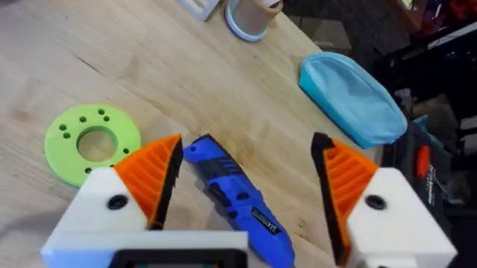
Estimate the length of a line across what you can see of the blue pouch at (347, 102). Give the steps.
Physical span ≈ 9.8 cm
Opposite edges: (332, 118), (372, 77)
Span in the image = sqrt((372 - 332)^2 + (118 - 77)^2) = 57 px
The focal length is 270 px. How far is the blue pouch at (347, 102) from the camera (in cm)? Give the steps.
Distance = focal length * physical span / span in the image = 270 * 9.8 / 57 = 46.4 cm
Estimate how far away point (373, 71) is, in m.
2.42
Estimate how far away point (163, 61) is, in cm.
36.1
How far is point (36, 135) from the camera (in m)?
0.27
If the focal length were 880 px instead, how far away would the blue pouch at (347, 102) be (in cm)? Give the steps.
Distance = focal length * physical span / span in the image = 880 * 9.8 / 57 = 151.3 cm
